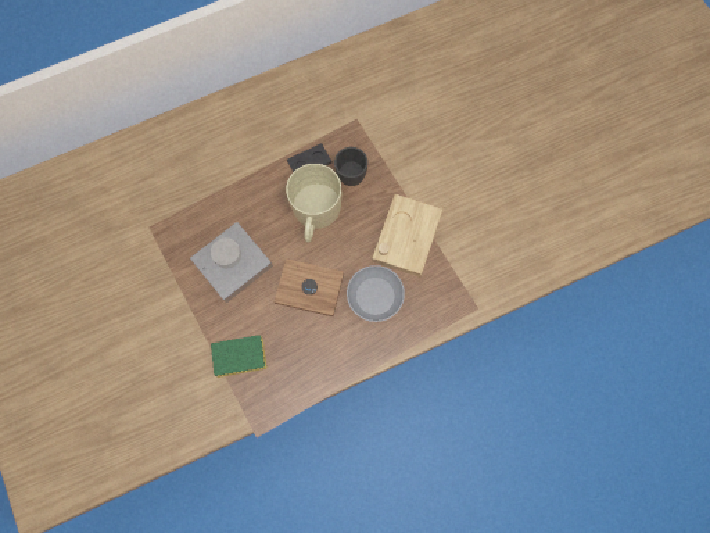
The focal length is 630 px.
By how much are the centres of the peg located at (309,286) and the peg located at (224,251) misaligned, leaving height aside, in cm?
15.9 cm
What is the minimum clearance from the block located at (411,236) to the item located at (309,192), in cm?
8.6 cm
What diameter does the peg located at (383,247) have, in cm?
1.9 cm
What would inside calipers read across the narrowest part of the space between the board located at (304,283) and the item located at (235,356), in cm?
6.5 cm
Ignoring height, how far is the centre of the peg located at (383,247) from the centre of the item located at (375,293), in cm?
8.1 cm
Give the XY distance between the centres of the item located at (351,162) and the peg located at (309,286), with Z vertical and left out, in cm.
23.7 cm
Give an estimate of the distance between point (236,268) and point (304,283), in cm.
12.5 cm
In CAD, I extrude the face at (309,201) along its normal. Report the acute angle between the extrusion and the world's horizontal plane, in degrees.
90 deg
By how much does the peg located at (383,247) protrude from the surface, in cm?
1.5 cm
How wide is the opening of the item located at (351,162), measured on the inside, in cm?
5.5 cm
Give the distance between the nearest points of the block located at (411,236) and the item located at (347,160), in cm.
6.5 cm
